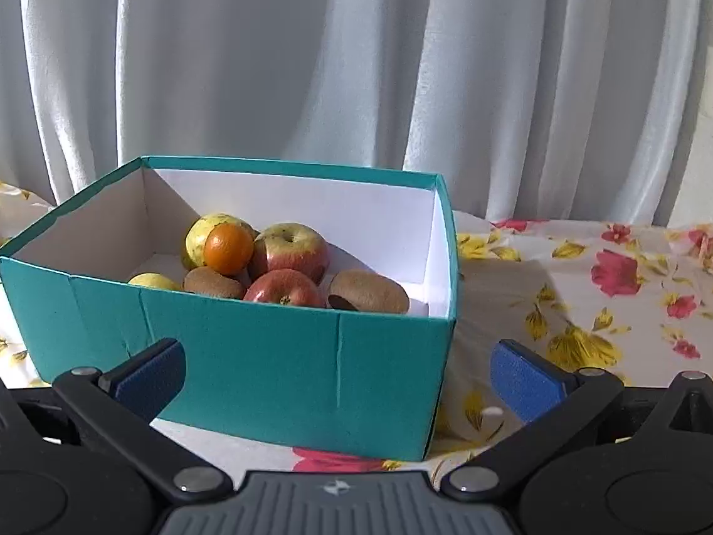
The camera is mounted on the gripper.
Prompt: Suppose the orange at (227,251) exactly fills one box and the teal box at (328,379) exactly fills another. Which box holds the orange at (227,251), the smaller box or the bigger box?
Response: the smaller box

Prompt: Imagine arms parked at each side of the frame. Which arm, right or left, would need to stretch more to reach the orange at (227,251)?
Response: right

